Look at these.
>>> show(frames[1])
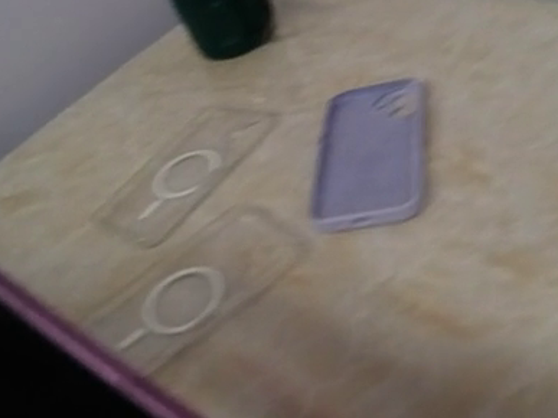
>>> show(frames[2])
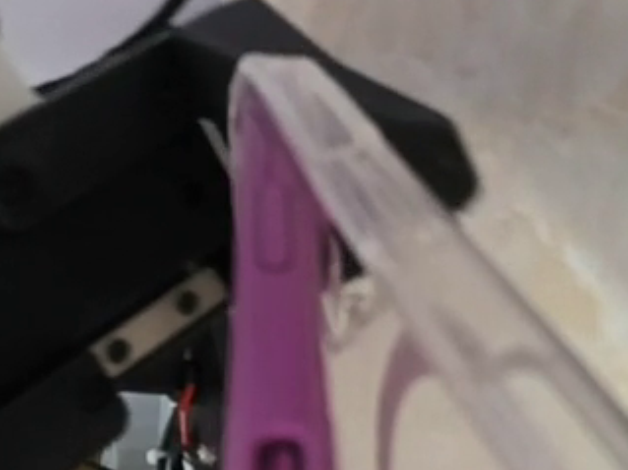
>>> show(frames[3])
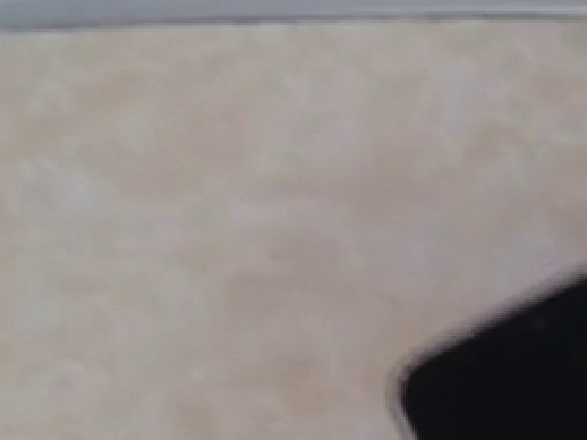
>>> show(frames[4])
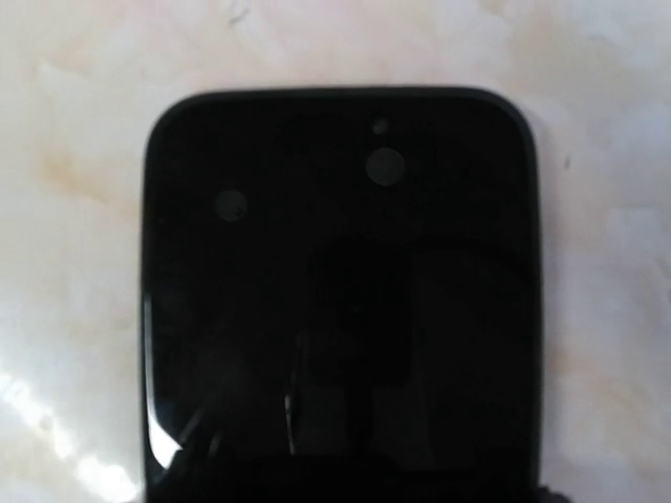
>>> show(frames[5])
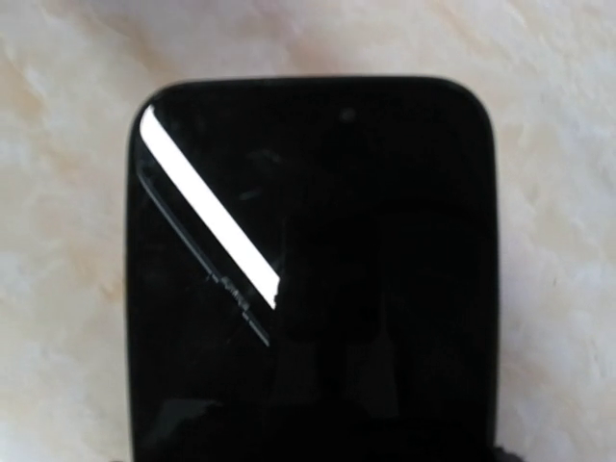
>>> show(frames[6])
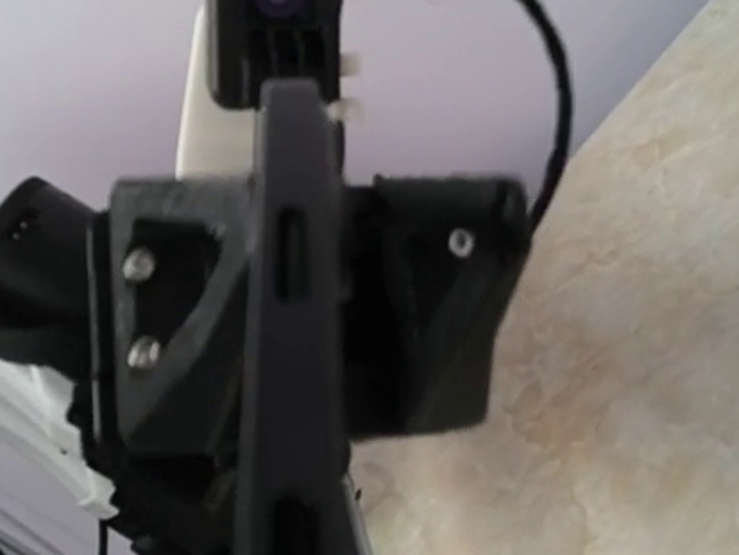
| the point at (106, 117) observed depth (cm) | 64.9 |
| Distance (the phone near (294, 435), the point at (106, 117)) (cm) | 61.4 |
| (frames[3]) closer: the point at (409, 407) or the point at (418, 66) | point at (409, 407) |
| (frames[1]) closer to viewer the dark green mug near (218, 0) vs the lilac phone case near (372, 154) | lilac phone case |
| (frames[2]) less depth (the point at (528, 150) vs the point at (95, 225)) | point at (95, 225) |
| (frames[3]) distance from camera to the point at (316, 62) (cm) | 40.4 |
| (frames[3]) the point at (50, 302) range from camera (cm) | 37.9 |
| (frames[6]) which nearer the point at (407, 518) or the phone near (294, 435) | phone near (294, 435) |
